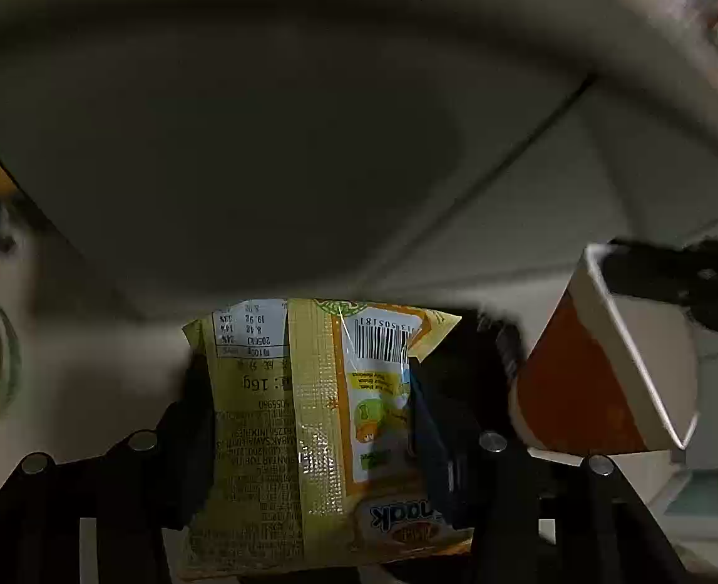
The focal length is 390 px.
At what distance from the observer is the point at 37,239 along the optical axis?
0.631 m

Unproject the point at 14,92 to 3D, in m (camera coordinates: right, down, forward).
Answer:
(-0.159, -0.093, 0.106)

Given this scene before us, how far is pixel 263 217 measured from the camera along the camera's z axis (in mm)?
333

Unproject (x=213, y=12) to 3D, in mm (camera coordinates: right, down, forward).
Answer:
(-52, -105, 109)

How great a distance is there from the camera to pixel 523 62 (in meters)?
0.172

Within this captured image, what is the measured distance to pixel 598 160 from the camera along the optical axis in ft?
1.054

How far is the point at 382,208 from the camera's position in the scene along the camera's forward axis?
0.365 metres

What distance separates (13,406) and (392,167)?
841 mm

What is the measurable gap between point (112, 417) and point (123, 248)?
1.545 feet

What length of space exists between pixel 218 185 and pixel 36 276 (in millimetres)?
687

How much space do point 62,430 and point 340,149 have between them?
29.54 inches

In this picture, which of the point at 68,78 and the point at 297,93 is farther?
the point at 297,93

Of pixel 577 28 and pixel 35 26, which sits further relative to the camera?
pixel 577 28

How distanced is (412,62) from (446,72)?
0.023m

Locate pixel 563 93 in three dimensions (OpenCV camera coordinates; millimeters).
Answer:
(141, -129, 207)

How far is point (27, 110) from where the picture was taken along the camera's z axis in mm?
122

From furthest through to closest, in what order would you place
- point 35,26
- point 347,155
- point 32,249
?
point 32,249 > point 347,155 > point 35,26

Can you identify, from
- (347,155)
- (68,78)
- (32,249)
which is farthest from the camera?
(32,249)

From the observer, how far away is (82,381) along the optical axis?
602 millimetres

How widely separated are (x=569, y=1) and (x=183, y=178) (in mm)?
249

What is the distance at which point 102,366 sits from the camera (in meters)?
0.625

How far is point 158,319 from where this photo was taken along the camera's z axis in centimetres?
68.4

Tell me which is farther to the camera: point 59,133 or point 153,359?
point 153,359
